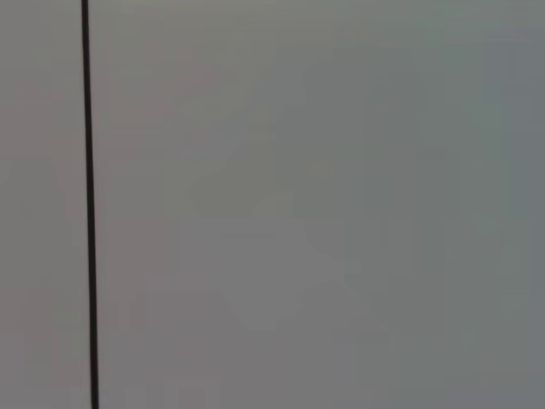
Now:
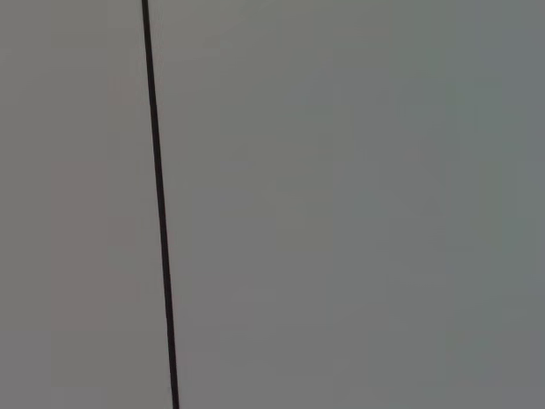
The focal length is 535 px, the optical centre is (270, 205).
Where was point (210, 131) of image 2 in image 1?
[147, 206]
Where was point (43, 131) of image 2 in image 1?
out of view
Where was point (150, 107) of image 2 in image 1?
[85, 179]
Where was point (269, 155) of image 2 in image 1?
[208, 231]
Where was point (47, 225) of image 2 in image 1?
out of view
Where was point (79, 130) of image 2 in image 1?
[7, 202]
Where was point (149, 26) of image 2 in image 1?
[88, 98]
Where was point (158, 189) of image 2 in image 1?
[88, 264]
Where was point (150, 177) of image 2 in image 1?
[81, 252]
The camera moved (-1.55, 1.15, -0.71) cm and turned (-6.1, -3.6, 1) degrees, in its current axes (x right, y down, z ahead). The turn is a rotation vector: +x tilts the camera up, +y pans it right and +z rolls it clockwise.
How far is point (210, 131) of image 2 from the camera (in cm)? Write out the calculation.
Match in image 1: (147, 206)
Lens distortion: small
With the camera's turn undone = (147, 206) rotated by (6.1, 3.6, -1) degrees = (181, 151)
Disparity in x = 181 - 210 = -29 px
Pixels from centre = 181 - 270 = -89 px
Depth = (focal length × move right - pixels from centre × move ahead) / disparity = (535 × (-1.55) - (-89) × (-0.71)) / (-29) = (-829.25 - 63.19) / (-29) = -892.44 / (-29) = 30.8 cm
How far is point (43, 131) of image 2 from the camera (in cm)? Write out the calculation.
Match in image 1: out of view, so can't triangulate
Estimated depth ≈ 30.8 cm
